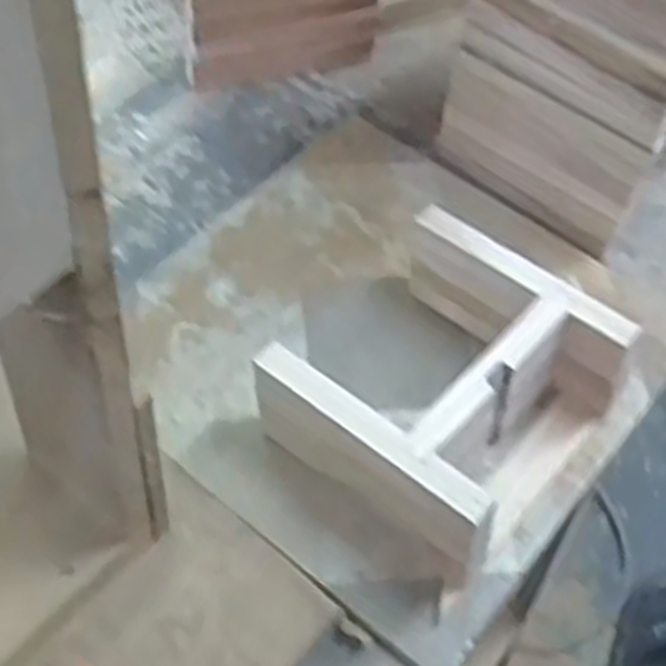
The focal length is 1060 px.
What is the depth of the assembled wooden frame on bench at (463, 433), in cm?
60.5
